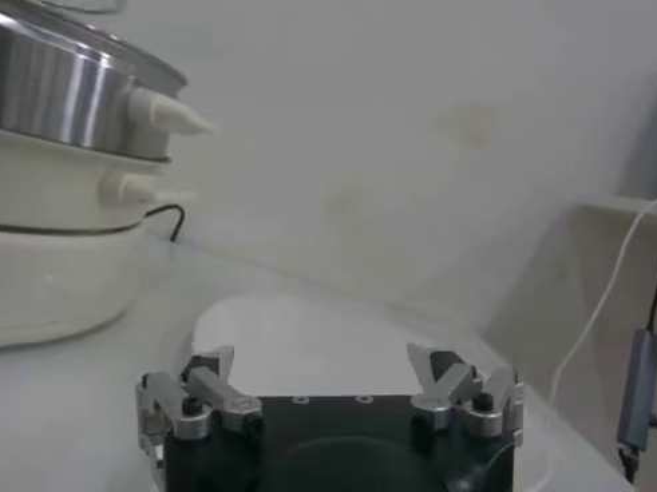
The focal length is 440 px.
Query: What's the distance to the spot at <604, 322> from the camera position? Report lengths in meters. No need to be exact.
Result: Approximately 0.78 m.
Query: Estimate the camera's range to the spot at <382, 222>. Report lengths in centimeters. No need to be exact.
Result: Its depth is about 73 cm.
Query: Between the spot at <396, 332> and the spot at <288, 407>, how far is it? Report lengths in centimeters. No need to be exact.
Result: I'd say 42 cm.
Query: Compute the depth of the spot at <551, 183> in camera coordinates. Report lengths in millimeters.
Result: Roughly 745 mm from the viewpoint.
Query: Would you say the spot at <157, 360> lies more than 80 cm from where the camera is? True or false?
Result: False
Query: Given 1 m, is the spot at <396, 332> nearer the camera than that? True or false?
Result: True
